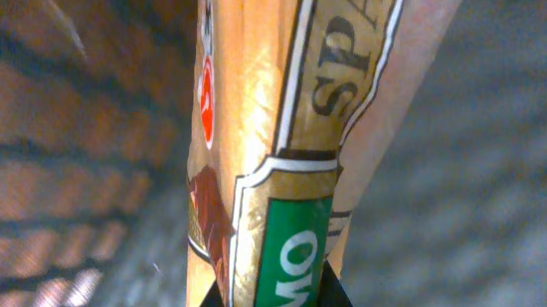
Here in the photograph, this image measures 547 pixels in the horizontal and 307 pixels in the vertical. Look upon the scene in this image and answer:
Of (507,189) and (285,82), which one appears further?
(507,189)

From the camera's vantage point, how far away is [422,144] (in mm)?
180

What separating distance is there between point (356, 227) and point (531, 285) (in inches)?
3.67

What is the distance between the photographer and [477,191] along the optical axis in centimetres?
17.2

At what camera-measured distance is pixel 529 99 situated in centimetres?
16.9

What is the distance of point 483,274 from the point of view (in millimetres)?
169

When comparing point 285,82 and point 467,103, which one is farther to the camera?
point 467,103

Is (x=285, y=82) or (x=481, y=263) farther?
(x=481, y=263)

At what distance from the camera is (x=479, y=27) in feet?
0.561

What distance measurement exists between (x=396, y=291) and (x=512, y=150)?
3.92 inches

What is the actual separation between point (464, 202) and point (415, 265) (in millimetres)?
45

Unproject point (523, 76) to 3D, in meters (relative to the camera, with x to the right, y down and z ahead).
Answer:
(0.133, -0.041, 0.169)

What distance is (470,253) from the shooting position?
0.171 m

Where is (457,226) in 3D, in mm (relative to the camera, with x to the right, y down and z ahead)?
(101, 40, 174)

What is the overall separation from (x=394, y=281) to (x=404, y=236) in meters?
0.026

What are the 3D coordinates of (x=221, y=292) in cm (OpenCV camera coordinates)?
(-1.1, 2.8, 6.5)

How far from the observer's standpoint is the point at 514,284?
0.165m

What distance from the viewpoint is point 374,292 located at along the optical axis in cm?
18.1

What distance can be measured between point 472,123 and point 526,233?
6.4 centimetres

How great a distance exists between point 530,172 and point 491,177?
0.062 ft

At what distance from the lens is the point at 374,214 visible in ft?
0.604
